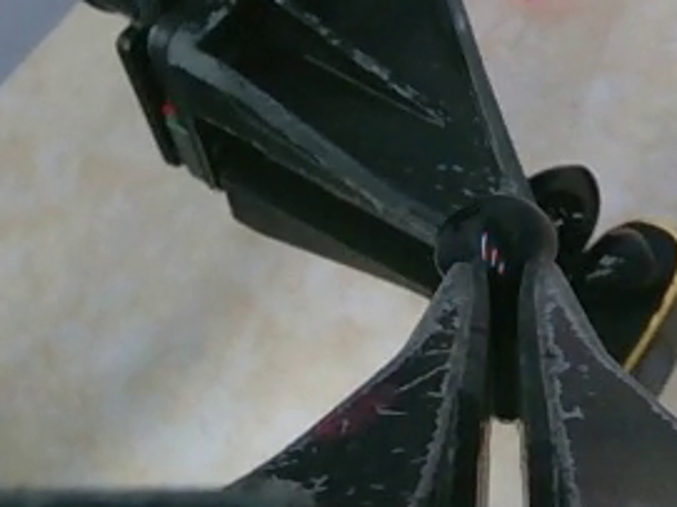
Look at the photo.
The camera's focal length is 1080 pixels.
Which has more distance from the camera: the surface at 570,31 or the surface at 643,313?

the surface at 570,31

Which has more distance from the camera: the surface at 253,178 or the surface at 126,440?

the surface at 126,440

Which has more distance from the camera: the surface at 648,123 or the surface at 478,93?

the surface at 648,123

Estimate the real-world distance between the surface at 253,178 and the surface at 321,43. Roughly is fine.

around 0.04 m

need distance the surface at 648,123 to the surface at 478,93
Roughly is fine.

around 0.22 m

I want to know how far the surface at 321,43 is from the camera. Roughly is fine.

around 0.23 m

